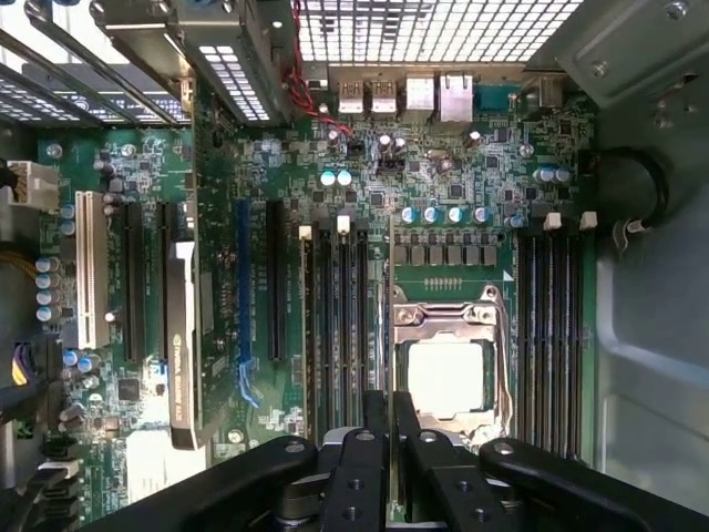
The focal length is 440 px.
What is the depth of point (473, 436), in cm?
25.1
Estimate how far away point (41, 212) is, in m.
0.245
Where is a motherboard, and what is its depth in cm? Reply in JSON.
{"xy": [286, 272], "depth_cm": 25.1}
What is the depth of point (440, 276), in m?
0.252
